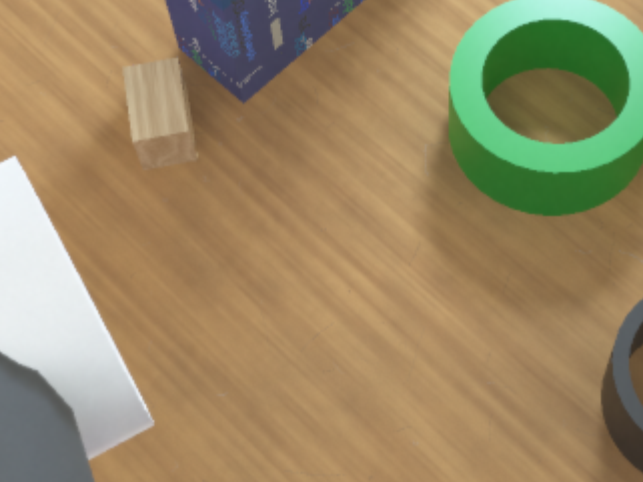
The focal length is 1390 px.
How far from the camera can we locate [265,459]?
0.685 meters

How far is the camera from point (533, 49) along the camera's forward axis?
753 millimetres

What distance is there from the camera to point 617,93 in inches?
29.24

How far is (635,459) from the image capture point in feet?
2.170

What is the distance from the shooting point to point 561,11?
2.398ft

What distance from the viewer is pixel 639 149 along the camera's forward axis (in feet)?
2.317

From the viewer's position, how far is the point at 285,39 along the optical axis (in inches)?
29.95

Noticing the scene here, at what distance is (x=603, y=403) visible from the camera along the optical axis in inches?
26.61

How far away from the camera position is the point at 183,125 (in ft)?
2.412
